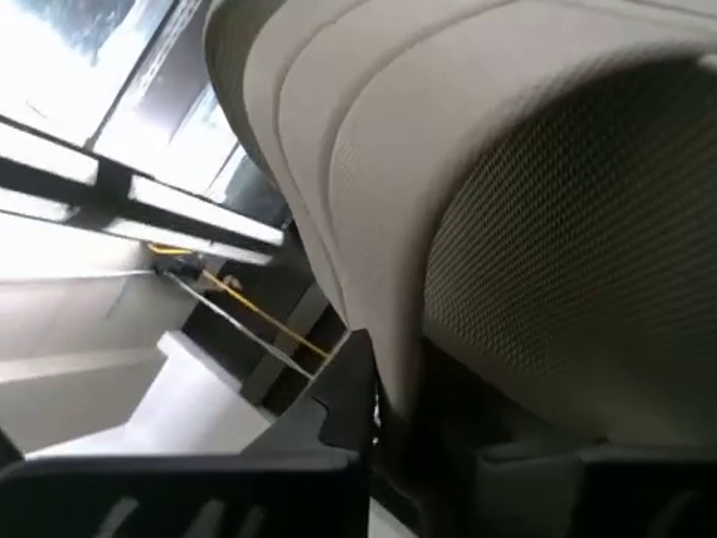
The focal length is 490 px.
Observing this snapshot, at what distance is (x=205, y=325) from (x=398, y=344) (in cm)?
345.9

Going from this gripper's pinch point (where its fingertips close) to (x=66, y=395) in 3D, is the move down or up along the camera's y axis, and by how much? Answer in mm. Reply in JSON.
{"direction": "down", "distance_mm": 722}

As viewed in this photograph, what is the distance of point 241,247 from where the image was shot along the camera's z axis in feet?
6.680

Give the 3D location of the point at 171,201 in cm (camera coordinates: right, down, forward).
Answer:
(-59.8, -21.6, 151.8)

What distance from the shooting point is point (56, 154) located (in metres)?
1.091

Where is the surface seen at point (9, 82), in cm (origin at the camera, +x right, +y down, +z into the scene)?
(-100.3, -53.4, 134.4)

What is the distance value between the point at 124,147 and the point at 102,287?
117.8cm

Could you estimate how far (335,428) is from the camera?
0.064 meters

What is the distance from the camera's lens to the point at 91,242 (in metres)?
2.379

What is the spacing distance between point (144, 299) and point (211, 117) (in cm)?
147.3

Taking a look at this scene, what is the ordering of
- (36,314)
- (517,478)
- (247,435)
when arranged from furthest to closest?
(247,435)
(36,314)
(517,478)

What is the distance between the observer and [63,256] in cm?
229.0

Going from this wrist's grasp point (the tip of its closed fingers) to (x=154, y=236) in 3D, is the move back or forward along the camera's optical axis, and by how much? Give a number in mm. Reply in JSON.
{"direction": "forward", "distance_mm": 1447}

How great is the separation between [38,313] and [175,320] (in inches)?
41.31

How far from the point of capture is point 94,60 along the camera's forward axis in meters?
1.493

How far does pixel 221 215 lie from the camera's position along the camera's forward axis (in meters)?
1.805

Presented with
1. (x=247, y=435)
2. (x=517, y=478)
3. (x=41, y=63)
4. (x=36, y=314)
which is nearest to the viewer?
(x=517, y=478)

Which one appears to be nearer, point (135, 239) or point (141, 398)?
point (135, 239)

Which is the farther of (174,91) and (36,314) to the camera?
(36,314)

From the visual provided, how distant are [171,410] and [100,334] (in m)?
0.746

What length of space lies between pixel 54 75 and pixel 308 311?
6.832 ft

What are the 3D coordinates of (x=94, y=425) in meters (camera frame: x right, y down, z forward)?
(-1.761, 1.040, 3.149)

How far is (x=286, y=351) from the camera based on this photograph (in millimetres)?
3194

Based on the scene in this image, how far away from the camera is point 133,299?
2.918 metres

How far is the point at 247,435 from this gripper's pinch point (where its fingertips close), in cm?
335.6

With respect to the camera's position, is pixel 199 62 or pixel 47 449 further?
pixel 47 449

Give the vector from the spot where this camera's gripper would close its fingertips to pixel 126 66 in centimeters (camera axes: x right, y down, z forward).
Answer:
(-78.9, -69.9, 148.1)
